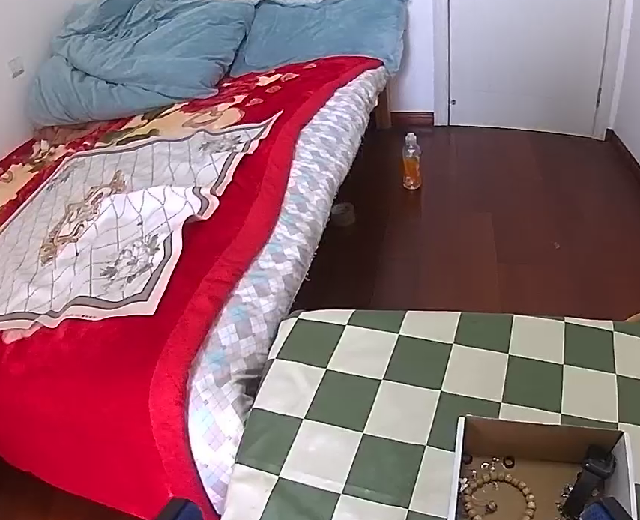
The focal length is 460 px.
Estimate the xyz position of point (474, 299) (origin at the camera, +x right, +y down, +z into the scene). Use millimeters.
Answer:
(431, 103, 1242)

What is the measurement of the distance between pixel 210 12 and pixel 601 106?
190.3cm

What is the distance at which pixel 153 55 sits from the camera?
1.683 meters

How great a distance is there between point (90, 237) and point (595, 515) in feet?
3.287

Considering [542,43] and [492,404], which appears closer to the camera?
[492,404]

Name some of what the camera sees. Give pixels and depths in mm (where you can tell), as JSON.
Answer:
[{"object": "shallow cardboard box", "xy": [542, 439], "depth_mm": 394}, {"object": "black watch", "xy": [594, 476], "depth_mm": 342}, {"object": "bottle", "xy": [412, 162], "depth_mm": 1721}, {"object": "red blanket", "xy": [91, 376], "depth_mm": 559}, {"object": "wooden bead bracelet", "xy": [498, 503]}]

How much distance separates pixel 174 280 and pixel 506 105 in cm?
204.3

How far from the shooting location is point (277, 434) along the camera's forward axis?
1.653ft

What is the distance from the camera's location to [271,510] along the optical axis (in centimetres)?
42.7

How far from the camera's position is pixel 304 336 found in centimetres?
62.3

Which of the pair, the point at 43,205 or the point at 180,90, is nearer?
the point at 43,205

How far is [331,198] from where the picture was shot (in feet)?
3.301

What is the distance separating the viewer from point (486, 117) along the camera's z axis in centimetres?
221.7

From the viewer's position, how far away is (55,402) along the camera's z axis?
0.571 metres

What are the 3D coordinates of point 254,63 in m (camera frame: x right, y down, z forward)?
(-0.305, -0.869, 1.877)

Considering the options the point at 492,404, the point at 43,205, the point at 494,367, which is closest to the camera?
the point at 492,404

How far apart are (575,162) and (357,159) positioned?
3.288 ft

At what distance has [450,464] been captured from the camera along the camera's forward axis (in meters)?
0.436
